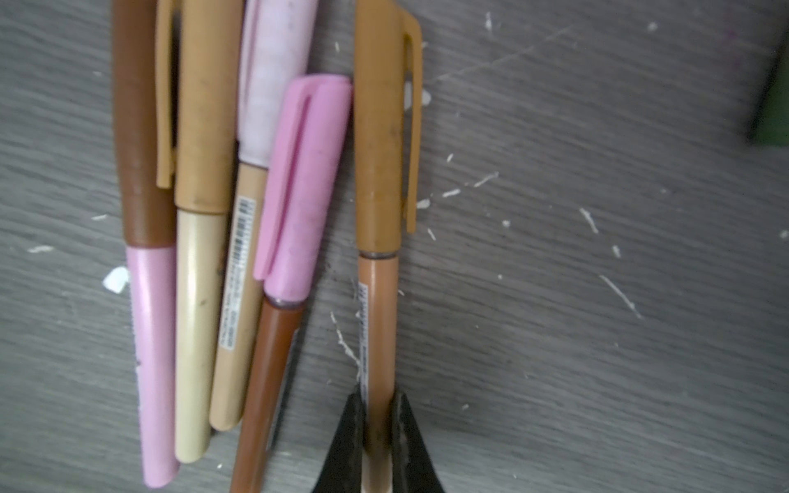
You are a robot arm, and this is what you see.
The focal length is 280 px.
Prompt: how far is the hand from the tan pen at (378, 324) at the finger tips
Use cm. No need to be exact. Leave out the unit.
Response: 3

